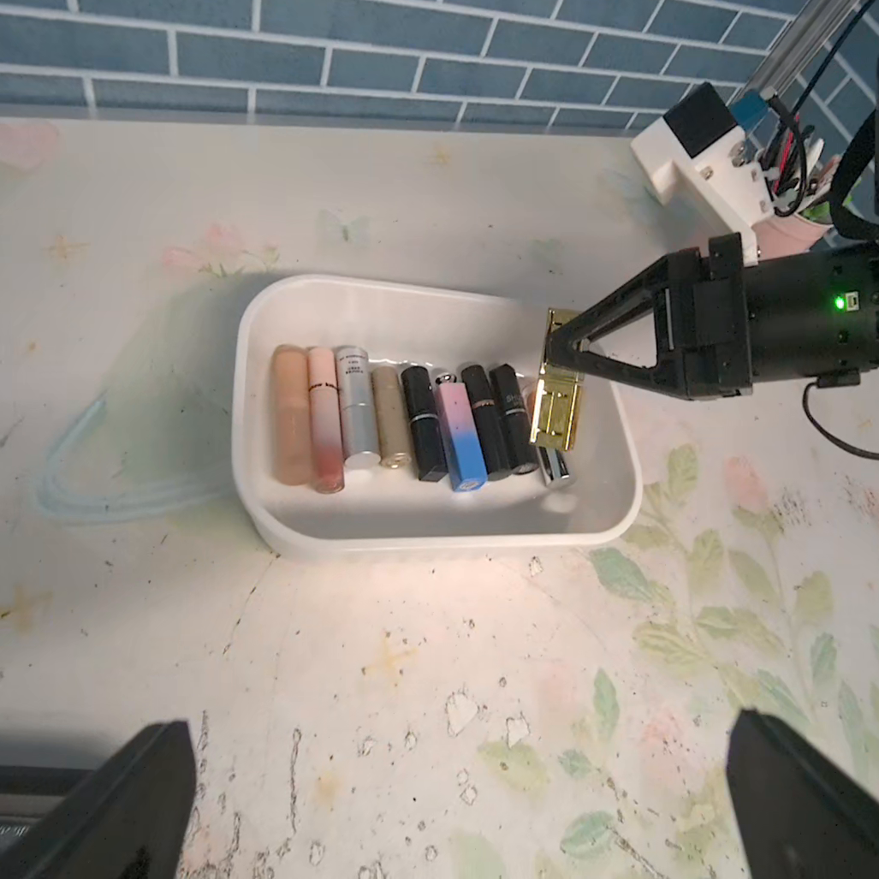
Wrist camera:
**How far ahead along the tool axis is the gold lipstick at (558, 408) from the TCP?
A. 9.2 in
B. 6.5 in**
A

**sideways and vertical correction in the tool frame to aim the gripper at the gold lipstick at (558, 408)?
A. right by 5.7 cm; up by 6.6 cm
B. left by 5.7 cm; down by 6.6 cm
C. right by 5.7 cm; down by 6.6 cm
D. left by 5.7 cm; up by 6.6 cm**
C

